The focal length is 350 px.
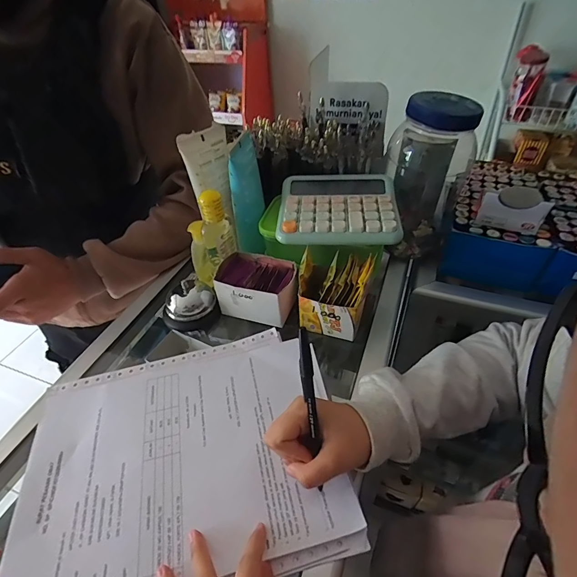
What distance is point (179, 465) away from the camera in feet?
1.121

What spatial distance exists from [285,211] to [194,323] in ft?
0.631

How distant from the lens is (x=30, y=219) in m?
0.560

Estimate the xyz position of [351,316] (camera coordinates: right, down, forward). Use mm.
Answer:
(74, 34, 419)

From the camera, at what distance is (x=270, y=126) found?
51.5 cm

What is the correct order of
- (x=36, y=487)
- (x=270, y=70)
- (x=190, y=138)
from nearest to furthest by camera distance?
1. (x=36, y=487)
2. (x=190, y=138)
3. (x=270, y=70)

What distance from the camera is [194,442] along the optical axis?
35.6cm

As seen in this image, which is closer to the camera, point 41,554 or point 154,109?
point 41,554

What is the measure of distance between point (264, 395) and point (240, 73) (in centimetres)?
181.1

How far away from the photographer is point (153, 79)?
1.853ft

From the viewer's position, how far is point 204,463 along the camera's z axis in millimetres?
341

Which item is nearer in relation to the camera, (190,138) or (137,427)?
(137,427)

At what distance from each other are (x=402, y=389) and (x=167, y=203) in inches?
17.86

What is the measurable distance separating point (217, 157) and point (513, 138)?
1.781 meters

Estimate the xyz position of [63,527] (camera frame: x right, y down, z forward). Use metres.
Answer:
(-0.197, 0.208, 0.308)

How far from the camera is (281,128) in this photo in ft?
1.660

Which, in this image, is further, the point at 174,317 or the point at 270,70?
the point at 270,70

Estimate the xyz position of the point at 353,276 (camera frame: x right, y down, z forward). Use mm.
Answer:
(74, -14, 399)

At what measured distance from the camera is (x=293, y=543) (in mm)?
289

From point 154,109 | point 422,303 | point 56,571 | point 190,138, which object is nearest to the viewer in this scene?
point 56,571

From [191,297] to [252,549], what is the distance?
0.300m

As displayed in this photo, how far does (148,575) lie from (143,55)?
654 mm

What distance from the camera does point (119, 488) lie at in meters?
0.329
